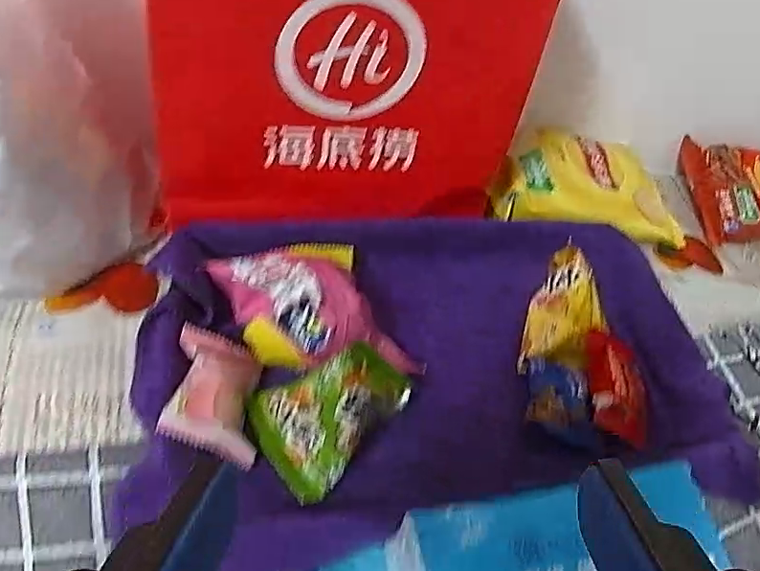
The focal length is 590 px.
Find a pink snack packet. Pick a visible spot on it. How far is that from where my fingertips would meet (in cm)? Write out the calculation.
Where the fingertips would meet: at (407, 470), depth ≈ 13.1 cm
Pink snack packet: at (303, 308), depth ≈ 29.8 cm
Forward = object depth - fingertip depth = 29.8 - 13.1 = 16.7 cm
Right of the fingertips ≈ -5.3 cm
Down from the fingertips ≈ -3.9 cm
Total distance = √(forward² + right² + down²) = √(16.7² + (-5.3)² + (-3.9)²) = 17.9 cm
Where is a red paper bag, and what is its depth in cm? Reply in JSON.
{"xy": [351, 6], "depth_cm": 28.0}
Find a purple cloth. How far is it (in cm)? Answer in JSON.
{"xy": [453, 286], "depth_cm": 40.4}
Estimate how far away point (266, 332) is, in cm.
28.8
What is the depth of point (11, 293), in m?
0.32
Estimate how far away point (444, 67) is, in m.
0.32
